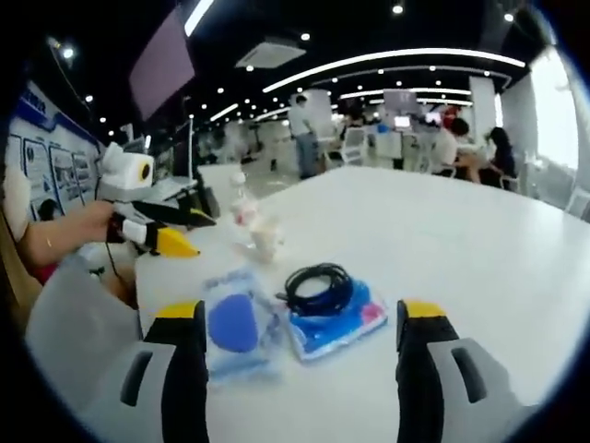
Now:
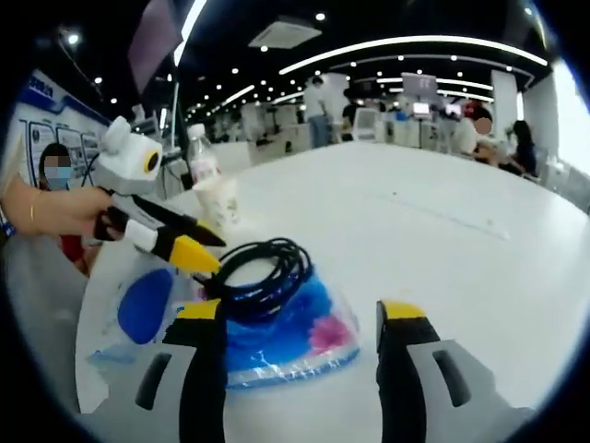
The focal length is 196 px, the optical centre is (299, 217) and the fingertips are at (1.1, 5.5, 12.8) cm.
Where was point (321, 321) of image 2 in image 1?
[366, 307]
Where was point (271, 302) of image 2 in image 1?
[333, 302]
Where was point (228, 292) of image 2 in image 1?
[303, 301]
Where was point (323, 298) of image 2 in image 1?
[366, 294]
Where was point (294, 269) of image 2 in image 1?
[341, 282]
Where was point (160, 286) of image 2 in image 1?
[242, 308]
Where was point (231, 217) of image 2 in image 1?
[280, 248]
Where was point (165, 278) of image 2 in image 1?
[243, 300]
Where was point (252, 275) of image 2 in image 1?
[313, 288]
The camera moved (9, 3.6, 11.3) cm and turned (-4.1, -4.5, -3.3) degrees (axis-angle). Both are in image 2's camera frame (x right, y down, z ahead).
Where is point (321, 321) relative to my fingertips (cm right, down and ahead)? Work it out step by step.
Match in image 1: (366, 307)
Lens distortion: too large to triangulate
Estimated depth ≈ 13.1 cm
Right of the camera ≈ 1.7 cm
Down from the camera ≈ 7.8 cm
From the fingertips = (right, down, depth) − fingertips = (1.7, 7.8, 13.1) − (1.1, 5.5, 12.8) = (0.6, 2.3, 0.3) cm
Would the fingertips close on that exact spot? no
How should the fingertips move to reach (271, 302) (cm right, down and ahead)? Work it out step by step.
Match in image 1: (333, 302)
Lens distortion: too large to triangulate
Estimated depth ≈ 14.6 cm
Right of the camera ≈ -2.2 cm
Down from the camera ≈ 6.8 cm
From the fingertips = (right, down, depth) − fingertips = (-2.2, 6.8, 14.6) − (1.1, 5.5, 12.8) = (-3.3, 1.3, 1.8) cm
Would the fingertips close on that exact spot? no
